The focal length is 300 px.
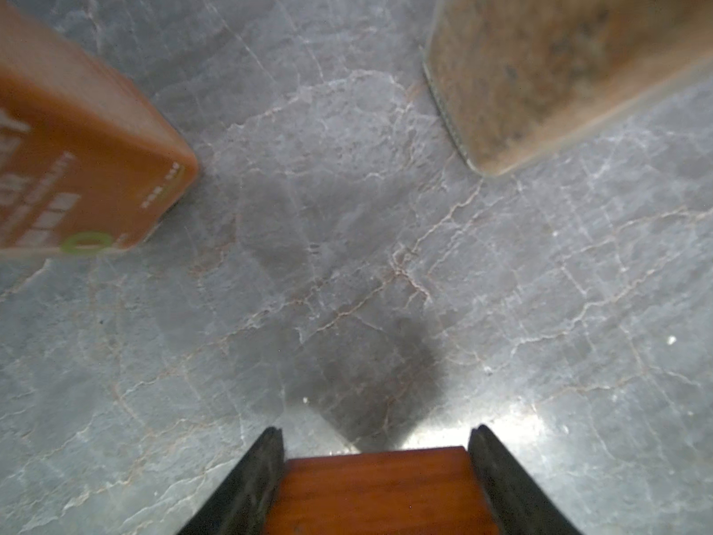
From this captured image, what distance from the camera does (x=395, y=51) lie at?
10.1cm

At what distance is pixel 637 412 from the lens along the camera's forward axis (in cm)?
10.6

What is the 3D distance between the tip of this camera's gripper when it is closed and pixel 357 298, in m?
0.04

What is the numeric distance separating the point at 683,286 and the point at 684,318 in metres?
0.01

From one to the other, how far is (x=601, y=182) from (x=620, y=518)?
122 millimetres

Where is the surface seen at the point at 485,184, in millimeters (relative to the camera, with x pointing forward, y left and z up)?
(103, -46, 27)

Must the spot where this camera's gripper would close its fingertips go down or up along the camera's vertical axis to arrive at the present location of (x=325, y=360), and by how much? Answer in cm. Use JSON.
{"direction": "up", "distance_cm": 1.9}

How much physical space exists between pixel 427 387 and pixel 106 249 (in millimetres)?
114

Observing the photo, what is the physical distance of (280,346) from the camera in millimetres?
113

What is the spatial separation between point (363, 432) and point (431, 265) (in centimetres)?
6.5

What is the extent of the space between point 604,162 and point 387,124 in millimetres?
77

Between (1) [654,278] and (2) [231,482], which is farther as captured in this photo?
(1) [654,278]

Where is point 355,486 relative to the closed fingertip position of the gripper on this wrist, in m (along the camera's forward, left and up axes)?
(-0.014, 0.006, -0.004)

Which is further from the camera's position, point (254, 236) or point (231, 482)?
point (254, 236)

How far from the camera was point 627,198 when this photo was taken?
3.92 inches

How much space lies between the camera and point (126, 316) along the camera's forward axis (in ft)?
0.38

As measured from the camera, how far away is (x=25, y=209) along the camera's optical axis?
0.07 metres

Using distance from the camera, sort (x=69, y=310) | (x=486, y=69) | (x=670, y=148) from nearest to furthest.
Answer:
(x=486, y=69)
(x=670, y=148)
(x=69, y=310)

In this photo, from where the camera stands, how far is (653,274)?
0.10 meters

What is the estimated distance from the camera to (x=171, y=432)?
0.390 ft

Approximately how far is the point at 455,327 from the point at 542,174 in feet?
0.19

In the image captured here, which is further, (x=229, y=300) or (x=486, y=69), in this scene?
(x=229, y=300)

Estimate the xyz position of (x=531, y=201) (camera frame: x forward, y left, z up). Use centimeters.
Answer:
(10.2, -6.2, 2.2)

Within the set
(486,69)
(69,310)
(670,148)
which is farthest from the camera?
(69,310)

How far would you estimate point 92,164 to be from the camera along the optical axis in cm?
7.1

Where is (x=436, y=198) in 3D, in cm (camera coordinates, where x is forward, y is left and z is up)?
(10.4, -2.9, 2.3)

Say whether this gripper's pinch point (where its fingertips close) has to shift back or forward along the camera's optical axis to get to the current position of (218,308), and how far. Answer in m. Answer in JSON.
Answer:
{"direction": "forward", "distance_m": 0.019}
